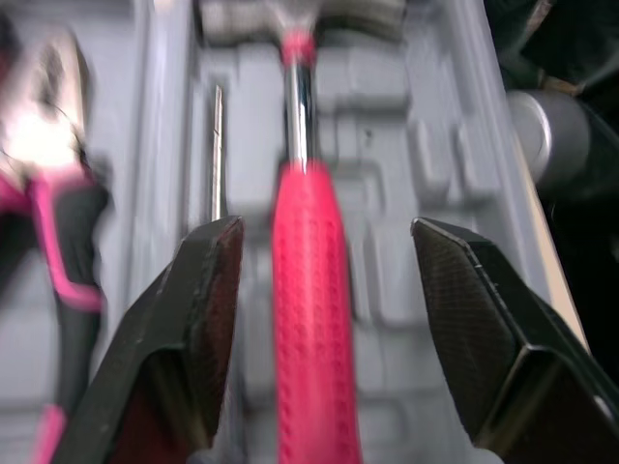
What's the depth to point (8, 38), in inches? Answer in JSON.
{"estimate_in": 5.5}
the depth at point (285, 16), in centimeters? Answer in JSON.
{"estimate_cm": 14.3}
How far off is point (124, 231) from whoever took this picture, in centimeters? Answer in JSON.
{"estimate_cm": 12.0}
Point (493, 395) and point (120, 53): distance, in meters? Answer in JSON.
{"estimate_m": 0.163}
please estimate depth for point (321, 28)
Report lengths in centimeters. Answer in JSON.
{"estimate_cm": 14.8}
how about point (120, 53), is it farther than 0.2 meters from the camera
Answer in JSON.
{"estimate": false}
